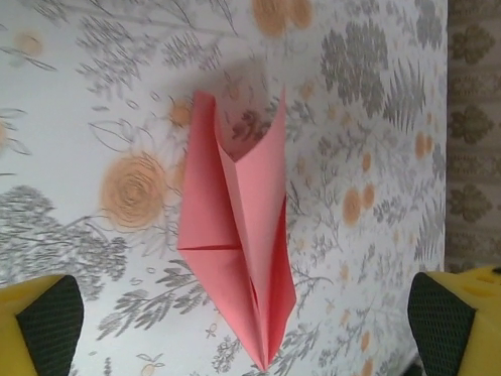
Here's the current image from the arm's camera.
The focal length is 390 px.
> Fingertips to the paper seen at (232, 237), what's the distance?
177 mm
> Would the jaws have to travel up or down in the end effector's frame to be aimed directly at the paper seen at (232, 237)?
down
